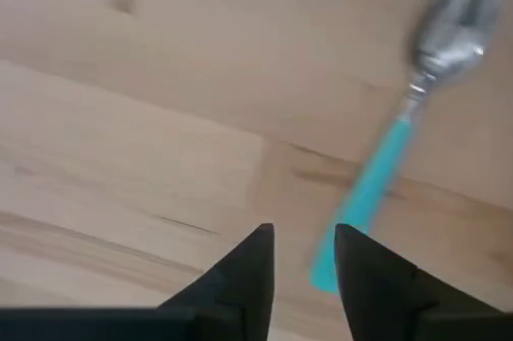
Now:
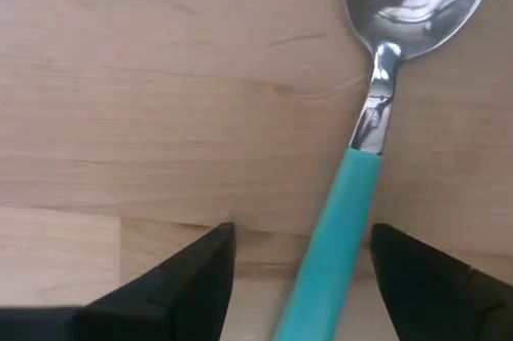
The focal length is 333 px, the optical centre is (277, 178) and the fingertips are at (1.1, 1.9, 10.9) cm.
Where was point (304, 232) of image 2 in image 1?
[359, 163]
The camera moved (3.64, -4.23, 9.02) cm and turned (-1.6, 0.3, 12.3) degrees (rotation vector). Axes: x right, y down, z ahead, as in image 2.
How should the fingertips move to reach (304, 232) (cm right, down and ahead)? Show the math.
Same point in image 1: (359, 163)
Lens distortion: small
Corrected for the turn = (359, 163) rotated by (1.6, -0.3, -12.3) degrees = (351, 137)
Shift in y = 137 - 232 = -95 px
Pixels from centre = 137 - 178 = -41 px
Depth = (focal length * move down - pixels from centre * move ahead) / shift = (333 * (-4.23) - (-41) * 9.02) / (-95) = (-1408.59 - (-369.82)) / (-95) = -1038.77 / (-95) = 10.9 cm
Right of the camera = (x - centre x) * depth / focal length = (304 - 277) * 10.9 / 333 = 0.9 cm
Down from the camera = (y - centre y) * depth / focal length = (232 - 178) * 10.9 / 333 = 1.8 cm
Offset = (right, down, depth) - fingertips = (0.9, 1.8, 10.9) - (1.1, 1.9, 10.9) = (-0.2, -0.1, 0.0) cm
Between the fingers? yes
